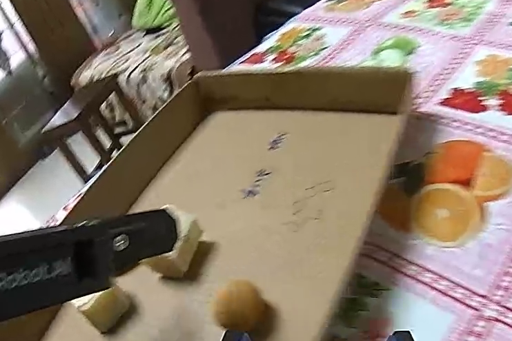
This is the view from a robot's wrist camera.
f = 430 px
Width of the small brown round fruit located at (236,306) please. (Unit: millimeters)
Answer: It's about 26 mm across.
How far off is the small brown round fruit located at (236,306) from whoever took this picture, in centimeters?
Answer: About 20.0 cm from the camera.
